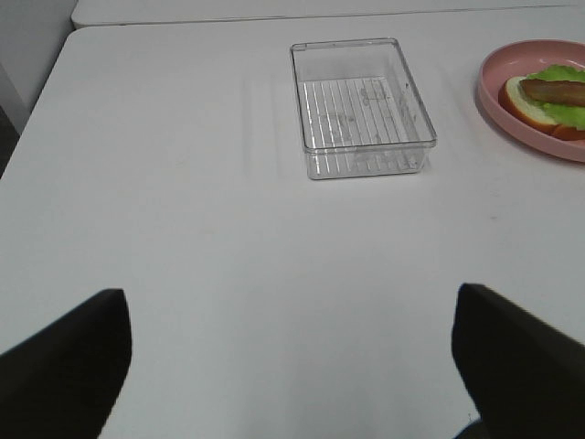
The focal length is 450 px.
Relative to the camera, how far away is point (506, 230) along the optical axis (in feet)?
1.427

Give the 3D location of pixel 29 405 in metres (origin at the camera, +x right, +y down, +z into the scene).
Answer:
(-0.044, 0.035, 0.077)

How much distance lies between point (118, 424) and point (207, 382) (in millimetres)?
67

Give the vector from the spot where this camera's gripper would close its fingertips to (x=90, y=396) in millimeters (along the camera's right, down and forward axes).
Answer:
(-43, 11, -22)

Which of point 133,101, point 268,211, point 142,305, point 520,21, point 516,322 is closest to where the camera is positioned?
point 516,322

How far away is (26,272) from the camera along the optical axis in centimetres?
41.0

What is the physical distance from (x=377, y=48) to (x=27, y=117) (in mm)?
452

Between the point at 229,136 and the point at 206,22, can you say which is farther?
the point at 206,22

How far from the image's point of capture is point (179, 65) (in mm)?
618

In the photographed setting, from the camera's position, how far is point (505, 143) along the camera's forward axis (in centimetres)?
51.2

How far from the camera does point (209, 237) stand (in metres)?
0.433

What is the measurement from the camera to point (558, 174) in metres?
0.481

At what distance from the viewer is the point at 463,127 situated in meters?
0.530

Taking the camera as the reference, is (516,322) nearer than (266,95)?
Yes

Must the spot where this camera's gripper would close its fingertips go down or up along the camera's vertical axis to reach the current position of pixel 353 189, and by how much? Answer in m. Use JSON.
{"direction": "up", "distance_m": 0.042}

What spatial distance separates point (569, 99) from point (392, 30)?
270mm

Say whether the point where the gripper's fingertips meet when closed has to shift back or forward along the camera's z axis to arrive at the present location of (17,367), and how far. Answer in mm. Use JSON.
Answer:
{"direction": "back", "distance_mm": 41}

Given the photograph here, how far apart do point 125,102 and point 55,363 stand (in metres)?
0.531

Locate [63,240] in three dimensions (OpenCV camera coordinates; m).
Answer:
(-0.217, 0.039, 0.433)

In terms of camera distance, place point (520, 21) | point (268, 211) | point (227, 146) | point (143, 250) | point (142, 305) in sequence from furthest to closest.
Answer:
point (520, 21) → point (227, 146) → point (268, 211) → point (143, 250) → point (142, 305)

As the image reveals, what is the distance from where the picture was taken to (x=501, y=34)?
657mm

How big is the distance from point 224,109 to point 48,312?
0.970 feet

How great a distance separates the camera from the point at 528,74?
58.4 centimetres

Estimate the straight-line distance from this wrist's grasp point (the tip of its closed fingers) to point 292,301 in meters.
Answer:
0.273

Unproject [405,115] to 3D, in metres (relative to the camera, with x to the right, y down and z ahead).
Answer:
(0.133, -0.097, 0.525)

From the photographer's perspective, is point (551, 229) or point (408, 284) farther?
point (551, 229)

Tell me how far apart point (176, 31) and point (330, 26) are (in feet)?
0.751
